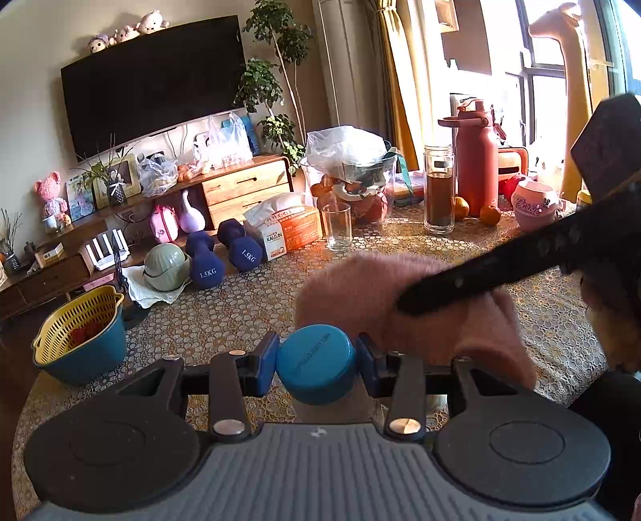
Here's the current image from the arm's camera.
Operator: Pixel [339, 111] — depth?
Robot: 166.1 cm, roughly.
Operator: The pale container at [316, 369] — depth?
Robot: 11.5 cm, roughly.
Operator: Pixel [230, 294] — depth?
Robot: 47.8 cm, roughly.
Operator: Pixel [453, 242] — depth?
Robot: 51.6 cm, roughly.
Operator: Pixel [461, 251] — depth?
Robot: 48.7 cm, roughly.
Operator: Pixel [114, 177] — depth?
Robot: 143.0 cm, roughly.
Operator: Which is nearer in depth, pixel [469, 290] or pixel [218, 368]?
Robot: Pixel [218, 368] sits closer.
Operator: Please give distance of pixel [230, 294] from the pale container at [316, 369].
Robot: 38.9 cm or so.
